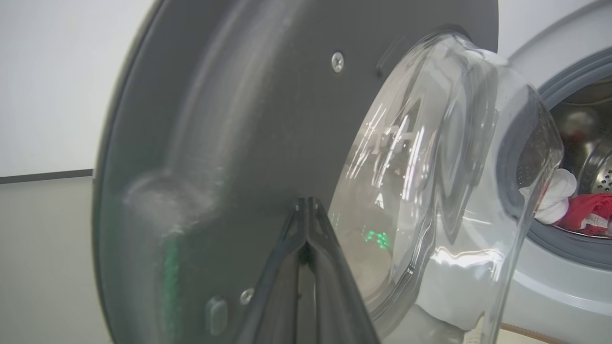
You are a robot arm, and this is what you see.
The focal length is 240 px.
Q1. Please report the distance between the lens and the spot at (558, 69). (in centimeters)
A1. 29.4 centimeters

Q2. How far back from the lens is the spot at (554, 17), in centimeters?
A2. 26.6 centimeters

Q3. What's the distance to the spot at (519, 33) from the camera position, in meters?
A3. 0.289 meters

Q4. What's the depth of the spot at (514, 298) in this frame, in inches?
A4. 16.4 inches

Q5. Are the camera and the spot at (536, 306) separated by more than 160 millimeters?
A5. yep

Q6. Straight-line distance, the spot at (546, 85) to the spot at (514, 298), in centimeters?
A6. 38.3 centimeters

